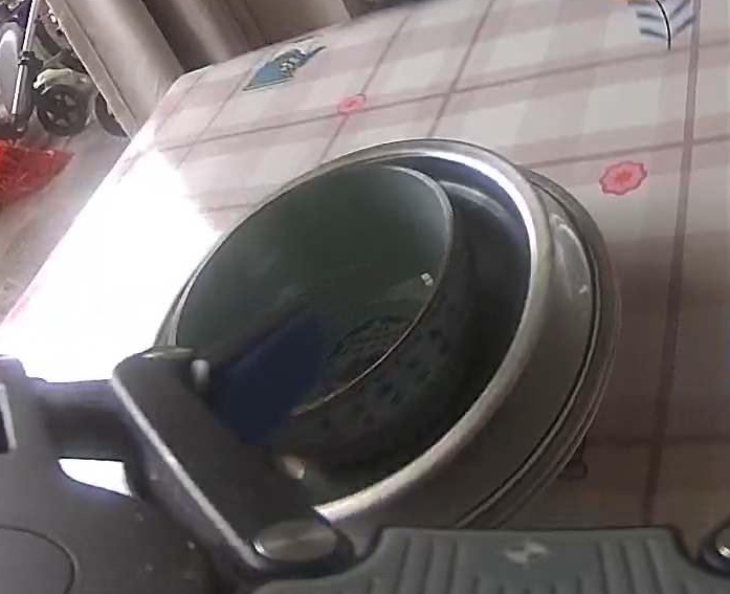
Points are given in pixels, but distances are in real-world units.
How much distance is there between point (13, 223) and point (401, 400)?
2.109m

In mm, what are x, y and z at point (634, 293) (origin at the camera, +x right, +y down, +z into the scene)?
(101, 1, 285)

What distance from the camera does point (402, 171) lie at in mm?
263

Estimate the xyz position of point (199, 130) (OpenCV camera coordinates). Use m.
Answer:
(-0.131, -0.124, 0.590)

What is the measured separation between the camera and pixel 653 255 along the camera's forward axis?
0.292 metres

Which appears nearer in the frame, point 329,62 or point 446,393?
point 446,393

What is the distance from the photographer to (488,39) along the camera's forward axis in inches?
18.71

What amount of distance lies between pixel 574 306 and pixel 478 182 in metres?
0.057

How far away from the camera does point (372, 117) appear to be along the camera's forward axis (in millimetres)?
473

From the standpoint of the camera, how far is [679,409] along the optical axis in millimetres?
244

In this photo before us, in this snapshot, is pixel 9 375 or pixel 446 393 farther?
pixel 446 393

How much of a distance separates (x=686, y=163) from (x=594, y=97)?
8.2cm

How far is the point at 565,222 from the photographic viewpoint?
10.00 inches

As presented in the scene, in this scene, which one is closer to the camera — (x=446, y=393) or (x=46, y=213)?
(x=446, y=393)

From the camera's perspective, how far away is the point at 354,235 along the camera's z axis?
0.932 ft

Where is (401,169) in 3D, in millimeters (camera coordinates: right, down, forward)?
(12, -44, 265)

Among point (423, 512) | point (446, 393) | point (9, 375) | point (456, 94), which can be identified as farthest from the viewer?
point (456, 94)

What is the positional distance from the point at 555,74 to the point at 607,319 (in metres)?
0.219

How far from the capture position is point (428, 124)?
17.21 inches

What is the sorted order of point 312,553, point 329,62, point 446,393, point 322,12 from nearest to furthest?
point 312,553
point 446,393
point 329,62
point 322,12

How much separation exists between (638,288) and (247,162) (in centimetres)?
30.3

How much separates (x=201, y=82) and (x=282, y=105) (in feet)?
0.514

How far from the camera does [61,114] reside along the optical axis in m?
2.259
